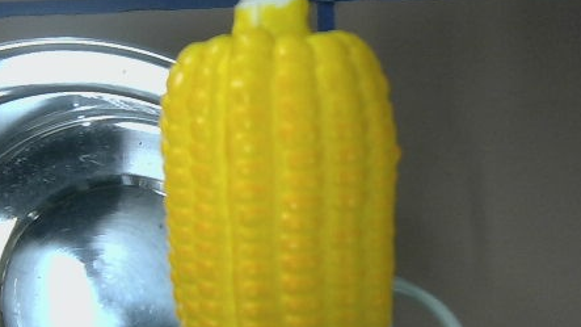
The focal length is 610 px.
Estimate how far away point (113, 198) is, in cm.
33.9
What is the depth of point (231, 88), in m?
0.12
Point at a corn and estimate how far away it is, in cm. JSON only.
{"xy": [281, 152], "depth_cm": 11.6}
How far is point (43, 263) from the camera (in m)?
0.34
